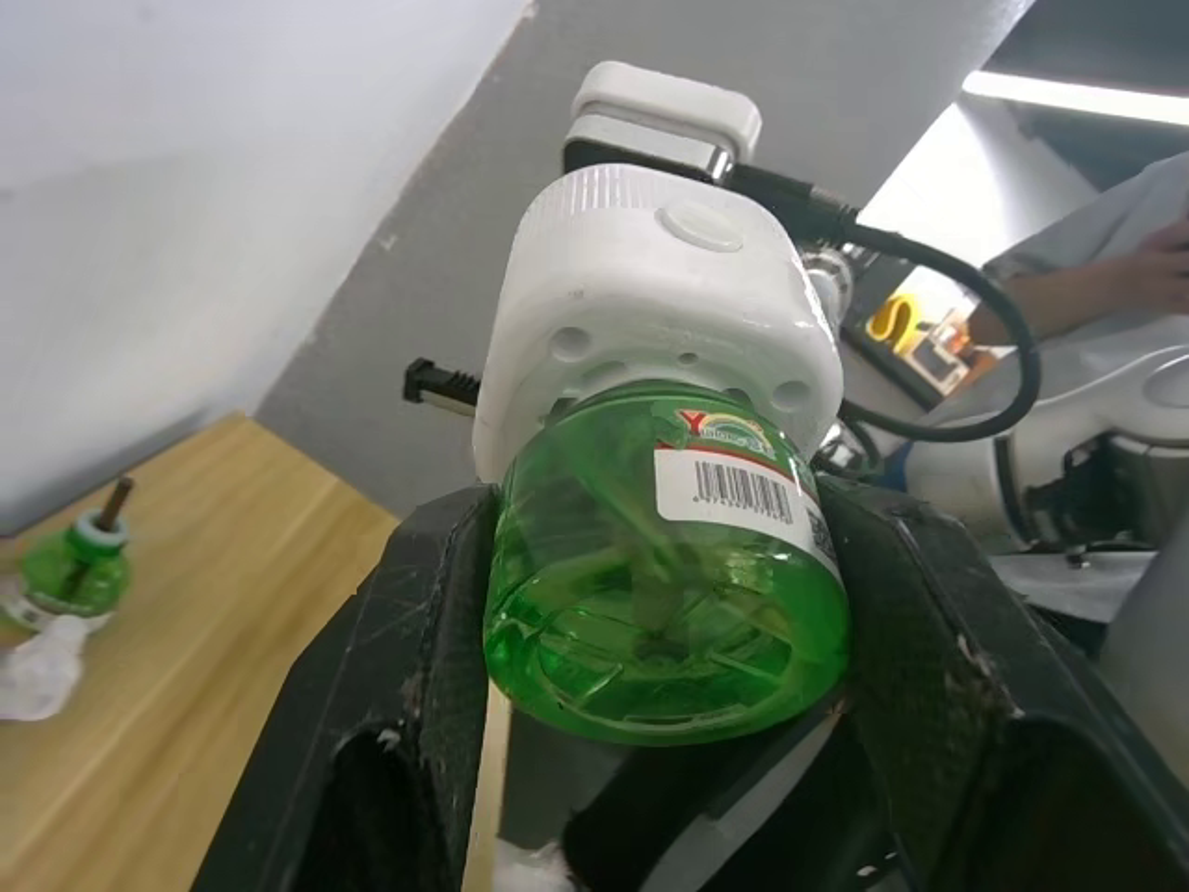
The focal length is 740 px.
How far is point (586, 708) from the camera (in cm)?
8.7
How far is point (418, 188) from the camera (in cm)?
60.4
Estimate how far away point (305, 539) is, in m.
0.480
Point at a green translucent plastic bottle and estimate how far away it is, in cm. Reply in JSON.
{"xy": [666, 603], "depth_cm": 7.7}
